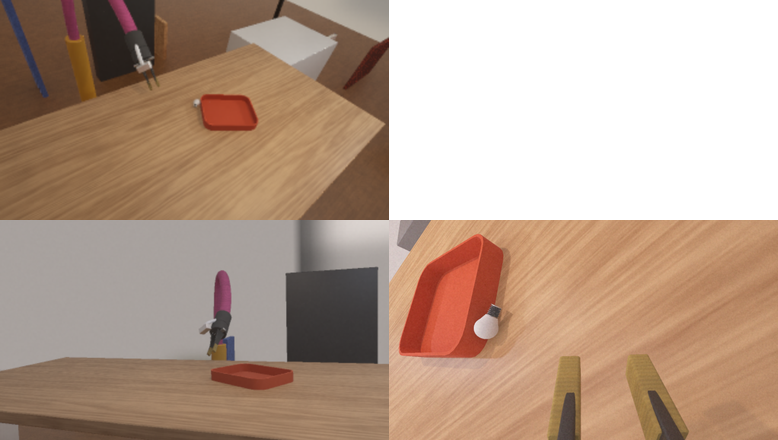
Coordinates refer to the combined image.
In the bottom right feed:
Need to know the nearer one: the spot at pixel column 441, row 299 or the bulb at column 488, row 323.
the bulb at column 488, row 323
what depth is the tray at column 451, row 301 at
30.4 cm
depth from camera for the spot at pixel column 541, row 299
19.4 cm
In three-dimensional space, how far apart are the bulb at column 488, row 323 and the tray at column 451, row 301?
16.6 cm
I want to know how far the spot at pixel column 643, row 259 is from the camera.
14.3 cm
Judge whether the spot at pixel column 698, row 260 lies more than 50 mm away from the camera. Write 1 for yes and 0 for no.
1
